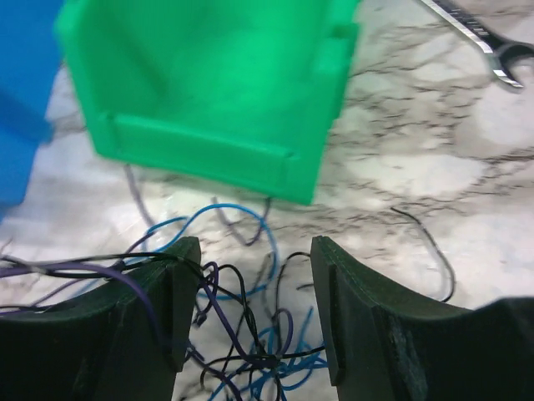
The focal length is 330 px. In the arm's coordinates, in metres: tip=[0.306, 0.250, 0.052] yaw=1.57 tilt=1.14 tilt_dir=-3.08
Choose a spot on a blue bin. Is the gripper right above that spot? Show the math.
Blue bin: pixel (28, 49)
Spot straight below the gripper: (266, 254)
Error right in the image ≈ -0.143 m
Error up in the image ≈ 0.125 m
Image right, in the arm's axes = (cos(yaw), sin(yaw)) = (cos(1.57), sin(1.57)) = (0.001, 1.000)
Image up, in the arm's axes = (-sin(yaw), cos(yaw)) = (-1.000, 0.001)
Move = error right × image right + error up × image up = -0.143 × (0.001, 1.000) + 0.125 × (-1.000, 0.001) = (-0.125, -0.143) m
Goal = tip + move = (0.306, 0.250) + (-0.125, -0.143) = (0.181, 0.107) m
Distance to move = √((-0.125)² + (-0.143)²) = 0.190 m
Lined up (within 0.02 m)? 0.190 ≥ 0.02, so no
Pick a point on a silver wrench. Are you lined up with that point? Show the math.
Silver wrench: pixel (503, 52)
Spot straight below the gripper: (266, 254)
Error right in the image ≈ 0.144 m
Error up in the image ≈ 0.115 m
Image right, in the arm's axes = (cos(yaw), sin(yaw)) = (cos(1.57), sin(1.57)) = (0.001, 1.000)
Image up, in the arm's axes = (-sin(yaw), cos(yaw)) = (-1.000, 0.001)
Move = error right × image right + error up × image up = 0.144 × (0.001, 1.000) + 0.115 × (-1.000, 0.001) = (-0.115, 0.144) m
Goal = tip + move = (0.306, 0.250) + (-0.115, 0.144) = (0.191, 0.394) m
Distance to move = √((-0.115)² + 0.144²) = 0.184 m
Lined up (within 0.02 m)? 0.184 ≥ 0.02, so no
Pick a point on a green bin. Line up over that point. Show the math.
Green bin: pixel (215, 89)
Spot straight below the gripper: (266, 254)
Error right in the image ≈ -0.031 m
Error up in the image ≈ 0.103 m
Image right, in the arm's axes = (cos(yaw), sin(yaw)) = (cos(1.57), sin(1.57)) = (0.001, 1.000)
Image up, in the arm's axes = (-sin(yaw), cos(yaw)) = (-1.000, 0.001)
Move = error right × image right + error up × image up = -0.031 × (0.001, 1.000) + 0.103 × (-1.000, 0.001) = (-0.103, -0.031) m
Goal = tip + move = (0.306, 0.250) + (-0.103, -0.031) = (0.203, 0.219) m
Distance to move = √((-0.103)² + (-0.031)²) = 0.108 m
Lined up before moving (within 0.02 m)? 0.108 ≥ 0.02, so no
